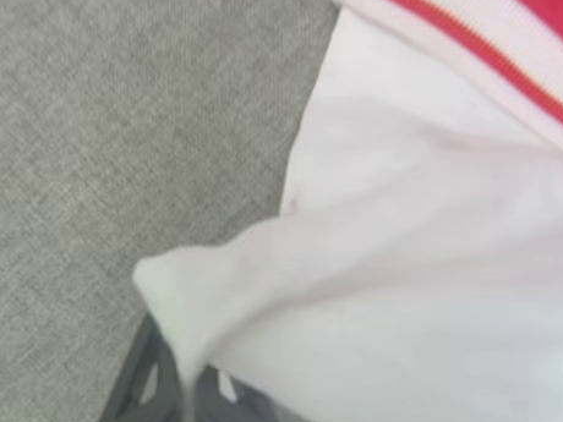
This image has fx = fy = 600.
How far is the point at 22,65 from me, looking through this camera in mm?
153 millimeters
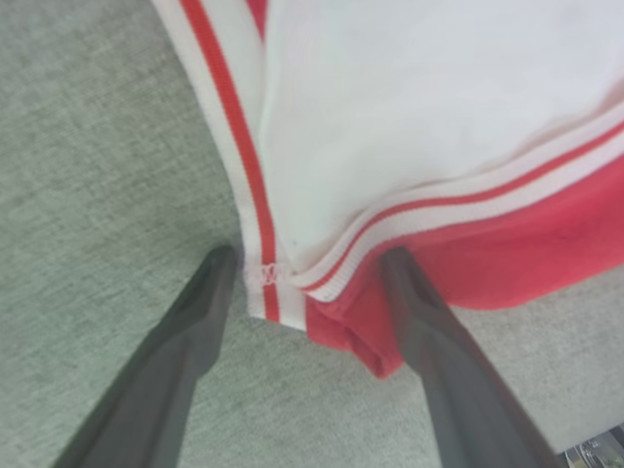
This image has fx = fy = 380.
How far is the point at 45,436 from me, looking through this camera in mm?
109 millimeters
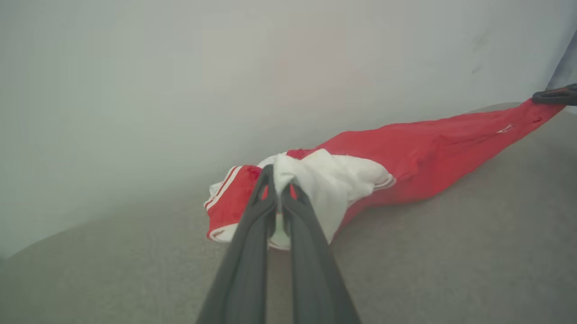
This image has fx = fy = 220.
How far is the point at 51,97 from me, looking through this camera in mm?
377 millimeters
